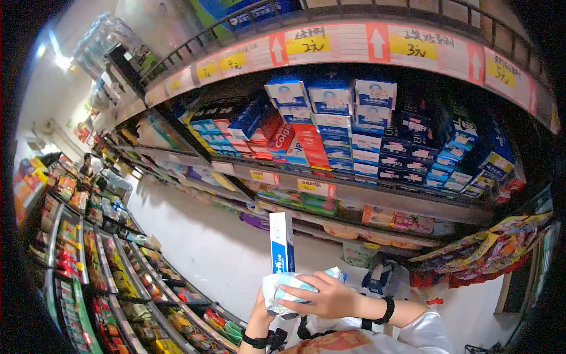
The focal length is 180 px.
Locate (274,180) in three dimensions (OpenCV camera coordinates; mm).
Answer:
(-37, 12, 475)

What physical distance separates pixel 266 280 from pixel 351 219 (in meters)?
0.452

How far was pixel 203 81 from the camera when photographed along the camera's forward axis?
213 mm

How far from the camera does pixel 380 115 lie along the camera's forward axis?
18.9cm

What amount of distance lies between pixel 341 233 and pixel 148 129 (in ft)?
3.424

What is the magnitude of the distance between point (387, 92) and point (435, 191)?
0.253 metres

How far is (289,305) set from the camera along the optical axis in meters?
0.266

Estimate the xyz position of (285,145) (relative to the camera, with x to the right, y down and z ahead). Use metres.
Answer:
(-0.007, -0.066, 0.396)

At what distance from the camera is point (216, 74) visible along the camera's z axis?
7.74 inches

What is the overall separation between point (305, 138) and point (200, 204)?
170.8cm

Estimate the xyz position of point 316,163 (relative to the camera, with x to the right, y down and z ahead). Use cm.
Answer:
(5.9, -2.6, 37.9)

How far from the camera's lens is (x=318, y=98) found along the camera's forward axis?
0.180 metres

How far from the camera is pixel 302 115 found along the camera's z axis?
215 mm

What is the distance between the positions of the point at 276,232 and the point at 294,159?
162 mm

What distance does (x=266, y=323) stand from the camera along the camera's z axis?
1.008 feet

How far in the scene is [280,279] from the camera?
300mm

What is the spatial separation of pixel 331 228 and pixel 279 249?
553mm

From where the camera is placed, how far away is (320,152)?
0.333 m
